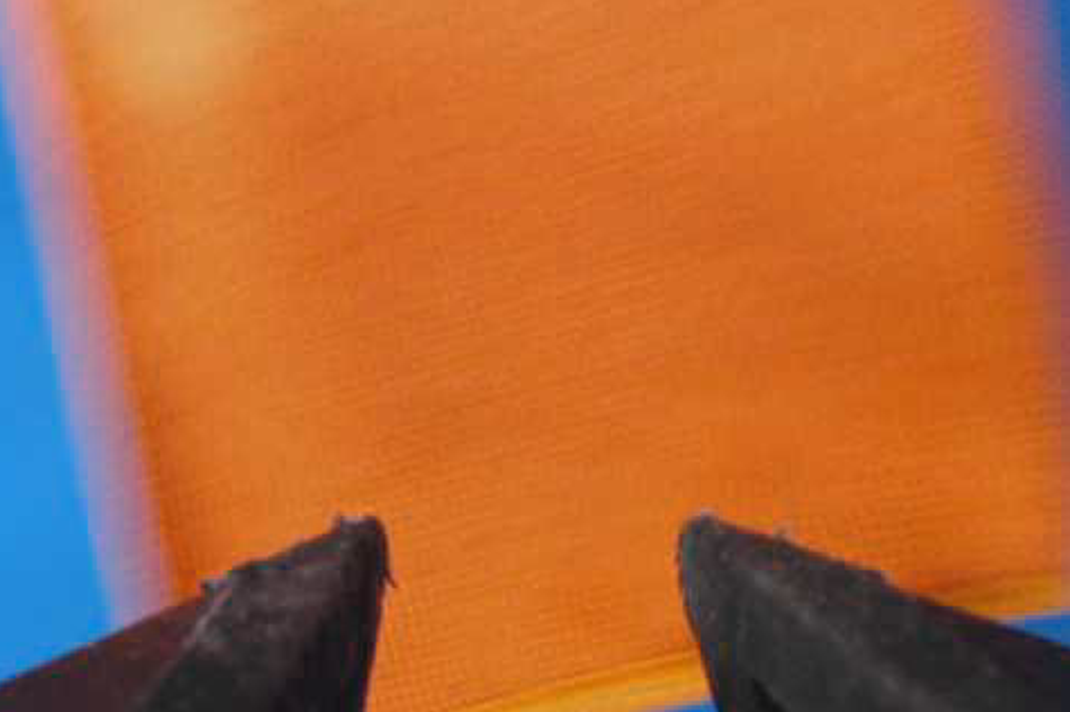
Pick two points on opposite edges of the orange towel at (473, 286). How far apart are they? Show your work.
Real span ≈ 14.9 cm
Endpoints: (100, 363), (1060, 165)
Span in pixels = sqrt((1060 - 100)^2 + (363 - 165)^2) = 980 px
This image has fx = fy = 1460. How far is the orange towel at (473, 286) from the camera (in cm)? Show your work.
Distance from the camera = focal length * real span / span in pixels = 1460 * 14.9 / 980 = 22.2 cm
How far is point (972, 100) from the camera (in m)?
0.203
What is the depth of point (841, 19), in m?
0.206
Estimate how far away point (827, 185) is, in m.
0.207
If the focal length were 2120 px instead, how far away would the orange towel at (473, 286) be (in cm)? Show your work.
Distance from the camera = focal length * real span / span in pixels = 2120 * 14.9 / 980 = 32.2 cm
